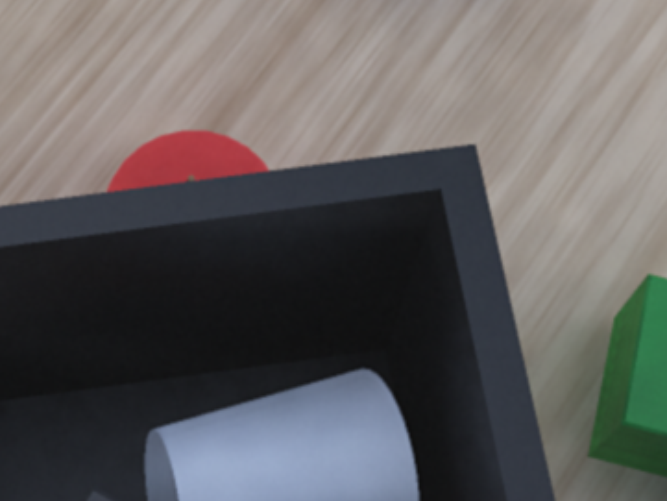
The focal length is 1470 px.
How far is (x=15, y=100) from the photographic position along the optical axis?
0.65m

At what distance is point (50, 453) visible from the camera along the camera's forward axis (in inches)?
23.08

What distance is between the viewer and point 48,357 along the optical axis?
0.55 meters

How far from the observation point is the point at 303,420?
0.48 m

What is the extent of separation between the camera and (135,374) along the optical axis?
0.59 m

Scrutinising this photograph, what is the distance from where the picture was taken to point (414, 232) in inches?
19.24

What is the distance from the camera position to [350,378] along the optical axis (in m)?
0.50
